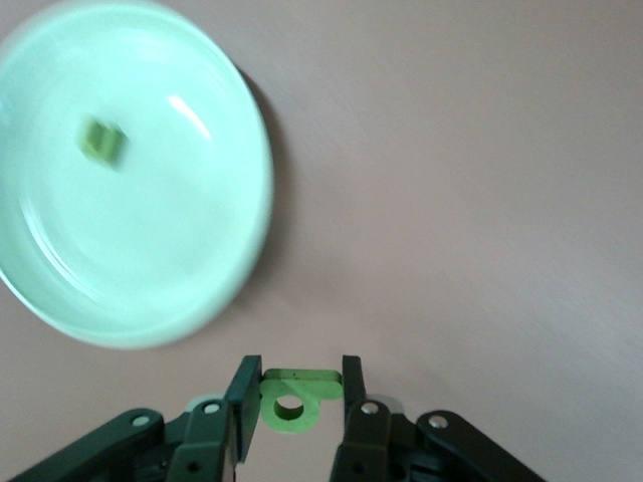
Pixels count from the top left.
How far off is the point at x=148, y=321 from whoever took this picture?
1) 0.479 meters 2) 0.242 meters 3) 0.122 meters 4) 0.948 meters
2
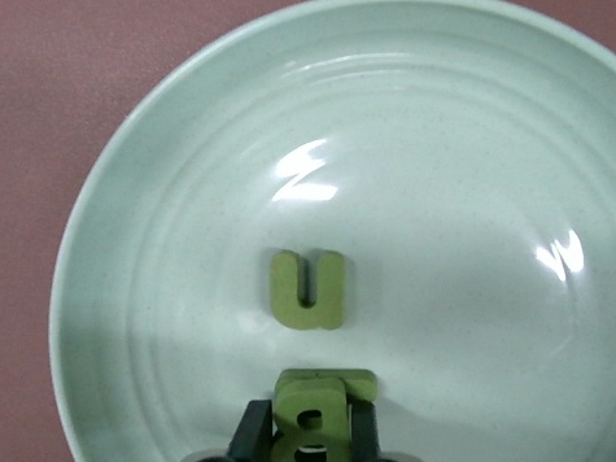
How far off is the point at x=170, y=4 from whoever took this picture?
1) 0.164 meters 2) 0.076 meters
1
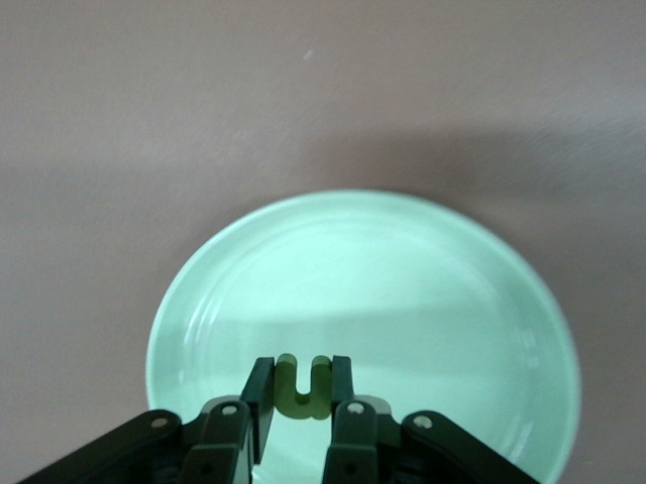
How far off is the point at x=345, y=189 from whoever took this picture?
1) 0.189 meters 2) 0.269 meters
1
